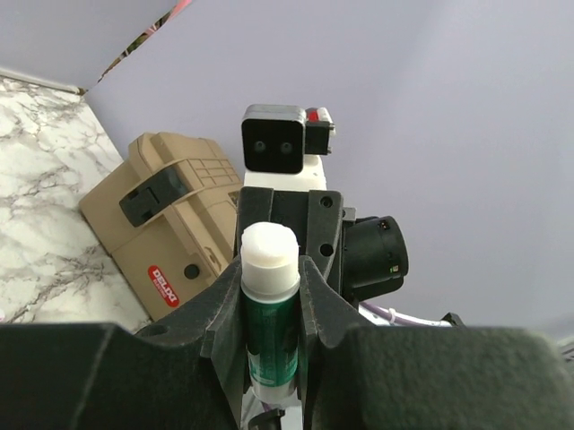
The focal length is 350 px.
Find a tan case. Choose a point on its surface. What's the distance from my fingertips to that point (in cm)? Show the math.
Where the fingertips would meet: pixel (274, 263), depth ≈ 14.9 cm
Tan case: pixel (170, 257), depth ≈ 56.7 cm
Ahead = object depth − fingertip depth = 56.7 − 14.9 = 41.8 cm
Right of the fingertips ≈ -18.6 cm
Down from the fingertips ≈ 4.3 cm
Distance = √(ahead² + right² + down²) = √(41.8² + (-18.6)² + 4.3²) = 46.0 cm
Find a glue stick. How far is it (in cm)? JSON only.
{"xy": [270, 246], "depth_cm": 10.4}
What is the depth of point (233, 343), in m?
0.105
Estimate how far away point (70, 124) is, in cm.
70.9
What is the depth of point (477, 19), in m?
0.646
